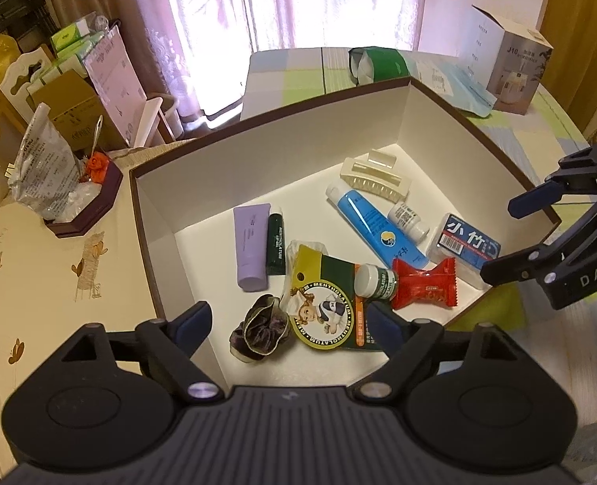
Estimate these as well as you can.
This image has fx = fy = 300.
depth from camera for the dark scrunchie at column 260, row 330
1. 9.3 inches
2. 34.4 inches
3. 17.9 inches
1
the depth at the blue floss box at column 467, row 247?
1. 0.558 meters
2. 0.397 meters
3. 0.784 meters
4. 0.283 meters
4
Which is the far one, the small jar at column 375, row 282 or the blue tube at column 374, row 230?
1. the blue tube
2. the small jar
1
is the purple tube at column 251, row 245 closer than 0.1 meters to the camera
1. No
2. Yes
1
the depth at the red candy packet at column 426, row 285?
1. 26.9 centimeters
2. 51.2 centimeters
1
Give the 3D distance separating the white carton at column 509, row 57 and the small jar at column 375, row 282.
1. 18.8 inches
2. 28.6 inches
1
